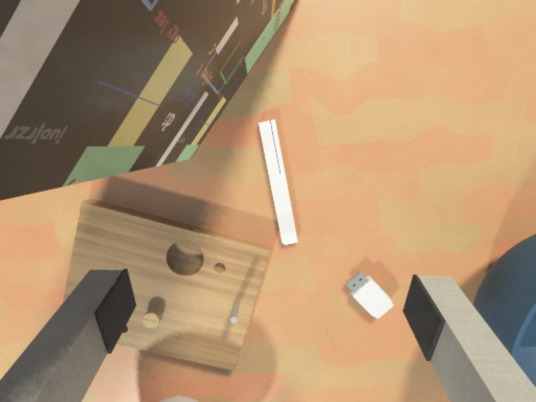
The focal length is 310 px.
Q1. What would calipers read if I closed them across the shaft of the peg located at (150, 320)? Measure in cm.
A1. 1

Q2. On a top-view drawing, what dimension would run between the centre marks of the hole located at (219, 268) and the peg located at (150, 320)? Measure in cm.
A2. 6

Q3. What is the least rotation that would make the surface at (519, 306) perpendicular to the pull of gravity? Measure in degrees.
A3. 89

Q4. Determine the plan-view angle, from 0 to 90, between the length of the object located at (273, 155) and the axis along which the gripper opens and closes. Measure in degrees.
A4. 78

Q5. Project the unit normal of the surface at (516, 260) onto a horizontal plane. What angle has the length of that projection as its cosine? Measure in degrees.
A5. 17

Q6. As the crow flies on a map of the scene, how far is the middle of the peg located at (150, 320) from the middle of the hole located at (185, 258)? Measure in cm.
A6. 5

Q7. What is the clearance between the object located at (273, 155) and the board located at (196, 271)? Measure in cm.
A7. 1

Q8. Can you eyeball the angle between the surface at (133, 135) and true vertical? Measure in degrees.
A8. 0

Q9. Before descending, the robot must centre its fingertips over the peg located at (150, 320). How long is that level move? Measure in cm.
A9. 10

